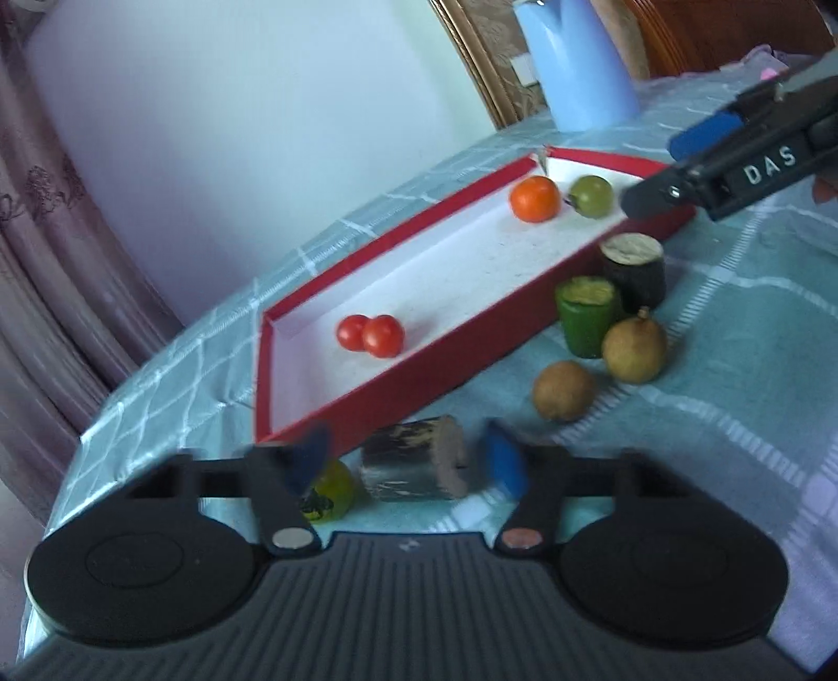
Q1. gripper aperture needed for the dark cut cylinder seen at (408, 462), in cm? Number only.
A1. 4.2

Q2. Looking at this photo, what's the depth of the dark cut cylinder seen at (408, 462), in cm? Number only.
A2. 13.7

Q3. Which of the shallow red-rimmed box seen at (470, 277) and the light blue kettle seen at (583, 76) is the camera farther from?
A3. light blue kettle

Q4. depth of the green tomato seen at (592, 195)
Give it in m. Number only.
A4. 0.249

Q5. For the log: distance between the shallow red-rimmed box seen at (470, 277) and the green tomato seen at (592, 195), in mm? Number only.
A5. 111

